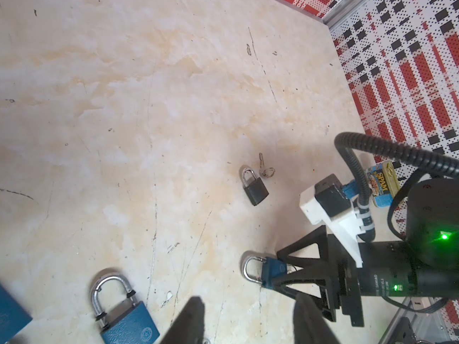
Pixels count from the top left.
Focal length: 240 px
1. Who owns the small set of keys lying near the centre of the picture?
The photo cannot show that.
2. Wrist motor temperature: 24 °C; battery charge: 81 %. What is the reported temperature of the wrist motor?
The wrist motor temperature is reported as 24 °C.
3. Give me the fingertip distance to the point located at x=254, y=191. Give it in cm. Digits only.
25.0
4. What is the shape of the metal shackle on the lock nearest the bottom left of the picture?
The shackle is curved in the shape of a U.
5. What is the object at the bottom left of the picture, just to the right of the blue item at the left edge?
A padlock.
